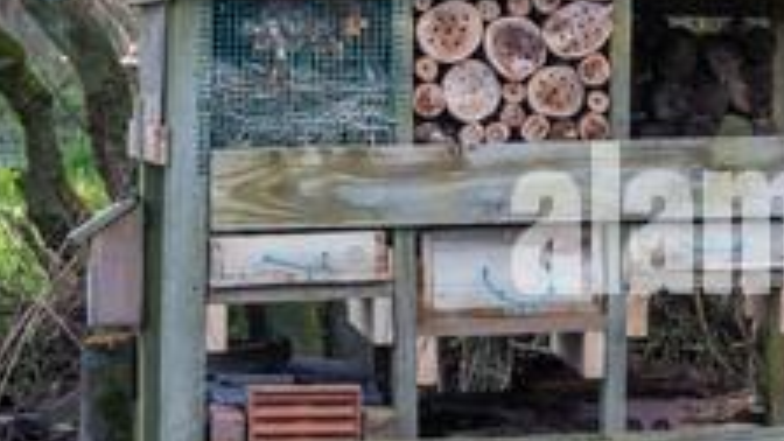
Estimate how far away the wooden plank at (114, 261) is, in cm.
943.8
